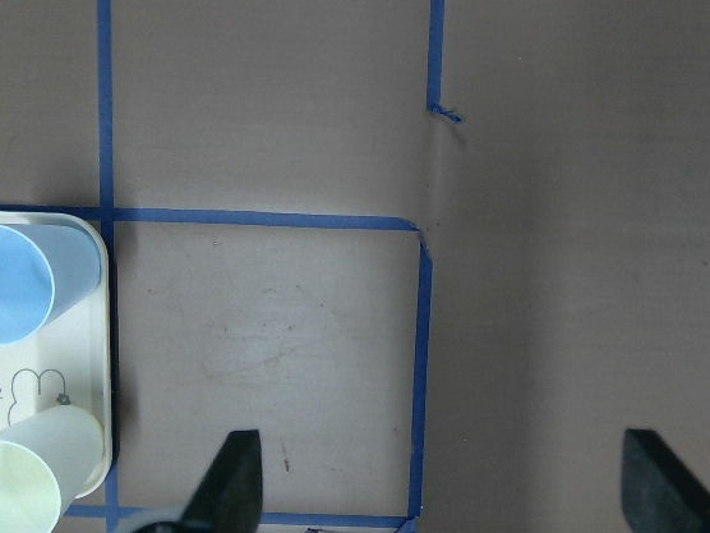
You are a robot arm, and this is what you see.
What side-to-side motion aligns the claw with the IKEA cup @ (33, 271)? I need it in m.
0.290 metres left.
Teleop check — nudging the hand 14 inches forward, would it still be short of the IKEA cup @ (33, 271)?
Nope.
